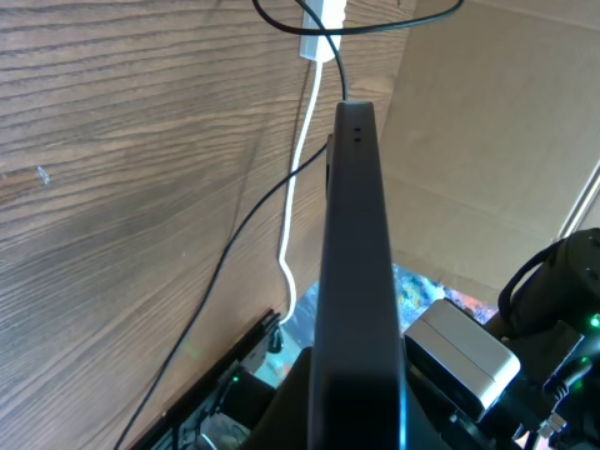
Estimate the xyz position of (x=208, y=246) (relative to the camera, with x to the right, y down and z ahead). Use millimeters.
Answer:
(-99, 24, 453)

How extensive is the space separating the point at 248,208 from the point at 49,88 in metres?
0.27

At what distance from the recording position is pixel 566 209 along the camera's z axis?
77.6 cm

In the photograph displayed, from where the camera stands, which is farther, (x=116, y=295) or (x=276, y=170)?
(x=276, y=170)

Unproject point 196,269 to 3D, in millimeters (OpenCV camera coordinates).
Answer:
(-110, 48, 451)

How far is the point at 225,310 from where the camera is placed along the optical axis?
548 mm

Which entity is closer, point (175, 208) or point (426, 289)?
point (175, 208)

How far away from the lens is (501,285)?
0.90m

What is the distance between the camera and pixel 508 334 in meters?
0.24

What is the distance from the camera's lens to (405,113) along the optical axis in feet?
2.81

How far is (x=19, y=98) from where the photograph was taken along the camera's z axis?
0.23 metres

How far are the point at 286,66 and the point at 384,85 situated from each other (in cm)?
39.3

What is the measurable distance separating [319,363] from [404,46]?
0.86 meters

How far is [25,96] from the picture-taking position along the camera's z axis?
0.23 metres

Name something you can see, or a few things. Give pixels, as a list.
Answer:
- thick white cord (290, 198)

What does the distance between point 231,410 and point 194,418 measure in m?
0.05

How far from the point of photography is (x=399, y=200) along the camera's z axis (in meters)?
0.94

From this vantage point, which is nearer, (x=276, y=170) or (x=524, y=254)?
(x=276, y=170)
